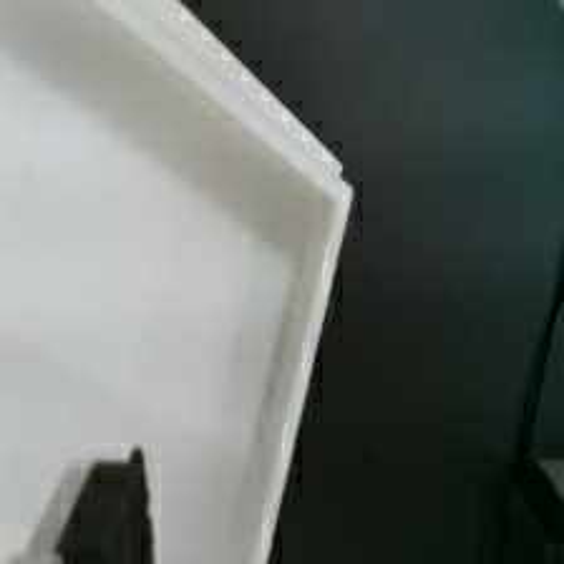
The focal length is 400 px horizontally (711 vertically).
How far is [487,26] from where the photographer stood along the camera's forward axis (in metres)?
0.273

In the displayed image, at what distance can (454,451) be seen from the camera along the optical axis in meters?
0.296

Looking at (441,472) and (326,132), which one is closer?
(326,132)

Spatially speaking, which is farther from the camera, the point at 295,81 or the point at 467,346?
the point at 467,346

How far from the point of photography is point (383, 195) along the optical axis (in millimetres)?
261

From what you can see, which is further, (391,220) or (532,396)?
(532,396)

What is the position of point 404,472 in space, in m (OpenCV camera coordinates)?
(0.084, 0.078, 0.284)

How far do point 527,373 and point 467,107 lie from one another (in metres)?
0.130

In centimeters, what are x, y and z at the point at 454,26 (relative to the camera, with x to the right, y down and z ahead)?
(11.2, -9.4, 26.5)

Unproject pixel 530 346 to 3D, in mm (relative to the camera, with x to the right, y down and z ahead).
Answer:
(188, 30, 308)

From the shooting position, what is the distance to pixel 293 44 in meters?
0.234

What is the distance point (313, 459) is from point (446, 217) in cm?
13.1

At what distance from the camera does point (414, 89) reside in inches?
10.26

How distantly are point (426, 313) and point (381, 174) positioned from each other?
2.60 inches

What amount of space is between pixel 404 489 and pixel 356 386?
0.061 metres

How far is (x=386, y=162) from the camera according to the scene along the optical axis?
0.850 ft

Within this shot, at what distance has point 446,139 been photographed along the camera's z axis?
271 millimetres

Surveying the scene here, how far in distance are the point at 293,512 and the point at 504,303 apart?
17.9 cm

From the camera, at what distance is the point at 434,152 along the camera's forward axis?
0.269 metres

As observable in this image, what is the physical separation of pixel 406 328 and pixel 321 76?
0.113 metres

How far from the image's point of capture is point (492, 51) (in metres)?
0.276
